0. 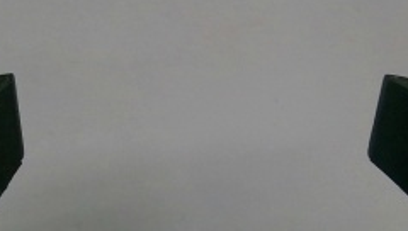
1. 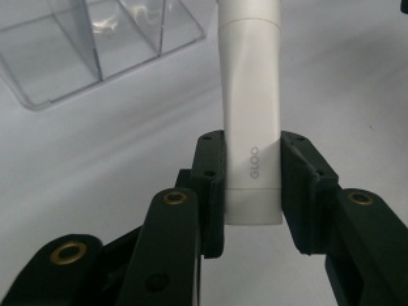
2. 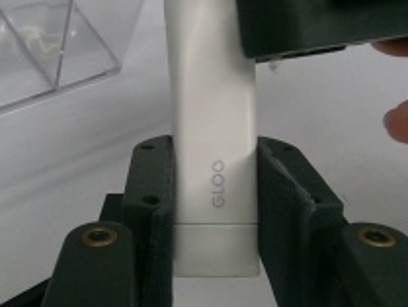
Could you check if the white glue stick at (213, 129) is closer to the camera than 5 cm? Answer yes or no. no
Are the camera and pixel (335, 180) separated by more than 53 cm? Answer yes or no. no
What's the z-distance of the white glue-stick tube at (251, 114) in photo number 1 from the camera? The white glue-stick tube at (251, 114) in photo number 1 sits about 8.7 cm away.
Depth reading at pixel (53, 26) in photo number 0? Its depth is about 24.1 cm.
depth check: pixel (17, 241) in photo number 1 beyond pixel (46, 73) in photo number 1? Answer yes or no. no
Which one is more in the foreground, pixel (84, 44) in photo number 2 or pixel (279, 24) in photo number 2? Pixel (279, 24) in photo number 2, by the look of it.
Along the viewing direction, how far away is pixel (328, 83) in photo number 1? 22.0 cm, roughly.
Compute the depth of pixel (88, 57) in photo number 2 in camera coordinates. Depth: 20.5 cm.
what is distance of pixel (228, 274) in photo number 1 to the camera About 15.8 cm from the camera.
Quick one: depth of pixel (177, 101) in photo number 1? About 18.8 cm from the camera.
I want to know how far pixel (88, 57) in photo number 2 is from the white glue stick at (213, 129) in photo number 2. 13.6 cm
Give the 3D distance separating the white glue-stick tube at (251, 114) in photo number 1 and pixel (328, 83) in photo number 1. Close to 16.4 cm.
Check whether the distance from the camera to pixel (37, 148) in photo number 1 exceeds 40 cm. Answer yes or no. no
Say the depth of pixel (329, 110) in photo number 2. Roughly 28.6 cm.
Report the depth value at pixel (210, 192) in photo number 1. Depth: 7.4 cm.
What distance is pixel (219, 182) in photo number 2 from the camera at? I'd estimate 9.0 cm.
